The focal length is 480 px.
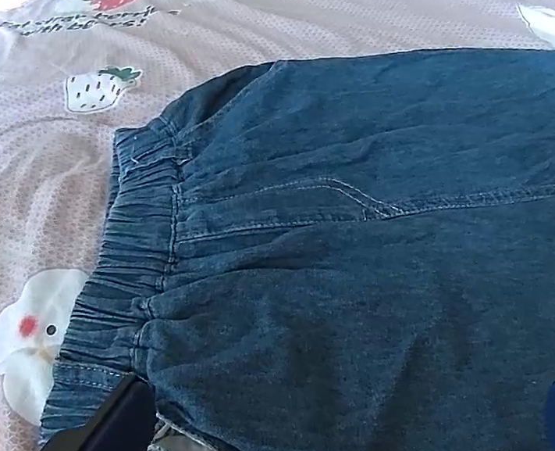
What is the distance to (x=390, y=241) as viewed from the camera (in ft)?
0.700

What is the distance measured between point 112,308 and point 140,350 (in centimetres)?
2.5

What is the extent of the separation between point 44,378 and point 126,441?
0.114 meters

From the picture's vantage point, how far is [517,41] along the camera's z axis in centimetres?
39.9

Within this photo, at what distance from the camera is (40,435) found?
0.166 metres

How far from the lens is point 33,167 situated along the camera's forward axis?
287mm

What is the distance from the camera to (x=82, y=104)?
0.343 m

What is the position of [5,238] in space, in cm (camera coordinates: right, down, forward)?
(-15.4, 0.5, 24.0)

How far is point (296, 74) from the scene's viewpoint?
31.2 centimetres

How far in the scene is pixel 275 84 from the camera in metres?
0.300

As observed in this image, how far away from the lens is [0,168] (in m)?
0.291

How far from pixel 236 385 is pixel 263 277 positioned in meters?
0.055

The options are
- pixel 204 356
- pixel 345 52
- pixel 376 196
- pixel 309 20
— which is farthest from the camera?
pixel 309 20

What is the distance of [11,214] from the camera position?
0.253 meters

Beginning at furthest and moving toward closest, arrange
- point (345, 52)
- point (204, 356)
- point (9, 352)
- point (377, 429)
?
point (345, 52) > point (9, 352) > point (204, 356) > point (377, 429)

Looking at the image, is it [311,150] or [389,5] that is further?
[389,5]

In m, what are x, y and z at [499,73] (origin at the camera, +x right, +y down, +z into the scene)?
(0.170, -0.122, 0.336)

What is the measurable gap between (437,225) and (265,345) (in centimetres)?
10.2

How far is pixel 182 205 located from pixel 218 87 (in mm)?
107

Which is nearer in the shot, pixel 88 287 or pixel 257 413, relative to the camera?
pixel 257 413

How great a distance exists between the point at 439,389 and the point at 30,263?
0.202 metres

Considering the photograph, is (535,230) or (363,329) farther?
(535,230)

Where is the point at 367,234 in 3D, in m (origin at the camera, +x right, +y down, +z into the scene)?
(0.041, 0.004, 0.217)
